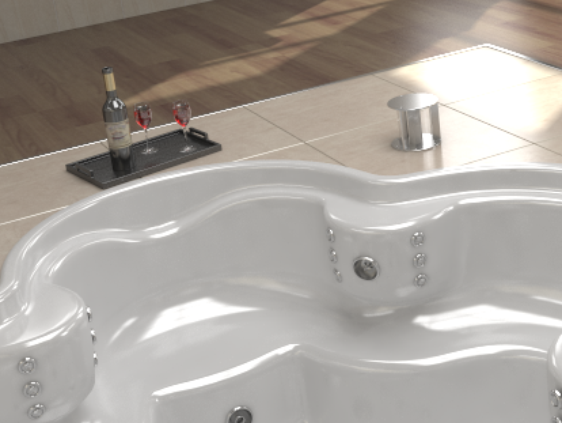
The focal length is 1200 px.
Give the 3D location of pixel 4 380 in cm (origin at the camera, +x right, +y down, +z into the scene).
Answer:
(-62, 37, 281)

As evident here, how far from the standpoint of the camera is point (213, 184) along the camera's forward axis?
353 cm

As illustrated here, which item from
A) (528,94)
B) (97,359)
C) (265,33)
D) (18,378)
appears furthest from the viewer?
(265,33)

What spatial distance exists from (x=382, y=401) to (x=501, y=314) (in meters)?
0.41

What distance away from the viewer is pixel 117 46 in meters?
5.12

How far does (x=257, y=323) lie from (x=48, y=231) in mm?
651

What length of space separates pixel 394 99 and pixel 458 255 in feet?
1.78

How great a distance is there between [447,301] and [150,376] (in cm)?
83

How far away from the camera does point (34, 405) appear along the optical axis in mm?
2849

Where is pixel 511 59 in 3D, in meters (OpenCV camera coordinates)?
(0.83, -0.54, 4.25)

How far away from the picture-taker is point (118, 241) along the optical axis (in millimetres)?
3421

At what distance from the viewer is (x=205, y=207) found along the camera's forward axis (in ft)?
11.6

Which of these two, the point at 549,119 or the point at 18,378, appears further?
the point at 549,119

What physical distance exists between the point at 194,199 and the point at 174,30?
1.90 meters

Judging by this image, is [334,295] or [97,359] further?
[334,295]

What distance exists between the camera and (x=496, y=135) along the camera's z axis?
3.53m

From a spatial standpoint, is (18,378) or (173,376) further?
(173,376)

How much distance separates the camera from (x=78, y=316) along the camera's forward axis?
2.91 meters

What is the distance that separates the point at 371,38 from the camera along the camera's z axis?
4.75 meters

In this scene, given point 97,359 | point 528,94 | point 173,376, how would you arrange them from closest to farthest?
point 97,359
point 173,376
point 528,94

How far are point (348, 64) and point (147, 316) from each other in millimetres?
1399

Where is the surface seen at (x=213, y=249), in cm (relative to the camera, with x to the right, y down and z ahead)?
(-19, 11, 355)

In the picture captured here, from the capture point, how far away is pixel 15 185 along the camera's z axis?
144 inches
